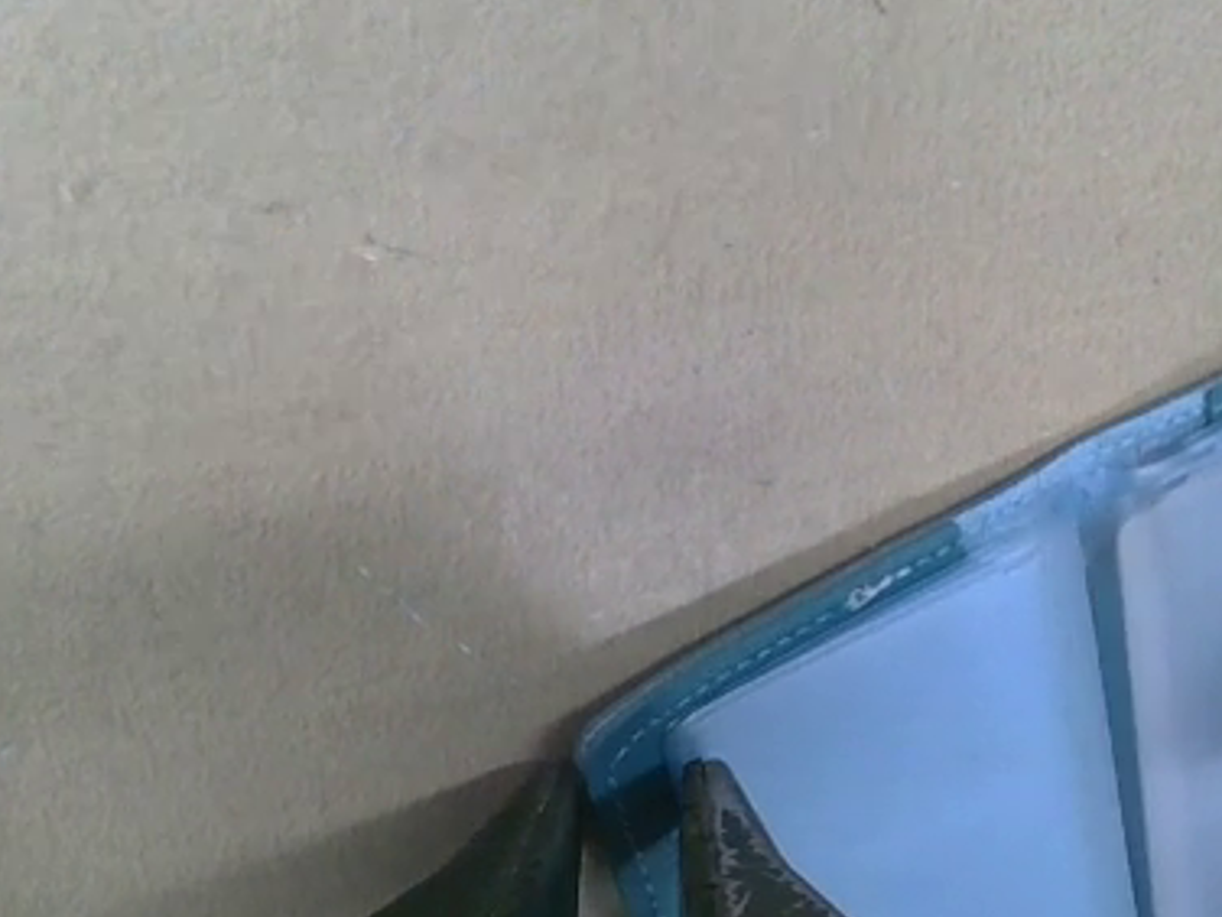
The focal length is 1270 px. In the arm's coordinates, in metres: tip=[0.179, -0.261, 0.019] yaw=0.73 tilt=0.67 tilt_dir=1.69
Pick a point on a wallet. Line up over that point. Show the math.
Wallet: pixel (1054, 743)
Going straight down, the gripper lands at: (619, 779)
Error right in the picture ≈ 0.065 m
Error up in the picture ≈ -0.007 m, after correcting for the viewing angle (in raw pixels, the point is above the landing spot)
Picture right, in the arm's axes = (cos(yaw), sin(yaw)) = (cos(0.73), sin(0.73)) = (0.745, 0.667)
Picture up, in the arm's axes = (-sin(yaw), cos(yaw)) = (-0.667, 0.745)
Move = error right * picture right + error up * picture up = 0.065 * (0.745, 0.667) + (-0.007) * (-0.667, 0.745) = (0.053, 0.038) m
New position = tip + move = (0.179, -0.261) + (0.053, 0.038) = (0.232, -0.223) m
Distance to move = sqrt(0.053^2 + 0.038^2) = 0.065 m
Lined up to begin with (within 0.02 m)? 0.065 >= 0.02, so no
